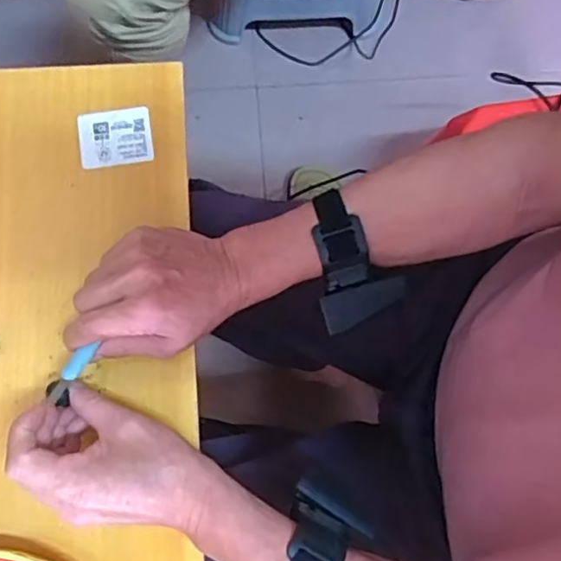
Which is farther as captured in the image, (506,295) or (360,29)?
(360,29)

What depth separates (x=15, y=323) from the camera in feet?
1.480

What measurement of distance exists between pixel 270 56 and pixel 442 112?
1.025ft

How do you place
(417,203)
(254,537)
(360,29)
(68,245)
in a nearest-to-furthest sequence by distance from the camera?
(254,537)
(417,203)
(68,245)
(360,29)

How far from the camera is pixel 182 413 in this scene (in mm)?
443

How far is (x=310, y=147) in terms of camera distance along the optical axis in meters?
1.028

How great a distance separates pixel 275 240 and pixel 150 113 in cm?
16.2

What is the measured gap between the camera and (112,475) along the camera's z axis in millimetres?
364

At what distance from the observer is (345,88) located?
103.4cm

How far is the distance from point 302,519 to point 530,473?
15.7 cm

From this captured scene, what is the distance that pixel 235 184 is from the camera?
0.978 meters

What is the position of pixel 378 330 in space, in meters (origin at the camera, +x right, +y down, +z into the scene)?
(0.086, 0.044, 0.538)

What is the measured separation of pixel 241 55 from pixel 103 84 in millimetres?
579

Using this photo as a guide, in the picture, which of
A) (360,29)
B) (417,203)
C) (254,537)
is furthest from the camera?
(360,29)

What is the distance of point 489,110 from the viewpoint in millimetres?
759

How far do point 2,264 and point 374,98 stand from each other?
29.73 inches

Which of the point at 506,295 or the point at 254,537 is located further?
the point at 506,295

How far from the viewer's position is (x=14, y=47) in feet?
3.460

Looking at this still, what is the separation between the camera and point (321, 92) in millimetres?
1034

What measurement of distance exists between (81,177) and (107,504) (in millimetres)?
257

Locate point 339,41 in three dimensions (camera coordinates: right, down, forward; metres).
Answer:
(0.101, -0.416, 1.030)

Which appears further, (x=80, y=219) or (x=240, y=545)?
(x=80, y=219)

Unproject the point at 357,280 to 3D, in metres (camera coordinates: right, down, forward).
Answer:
(0.057, -0.001, 0.452)
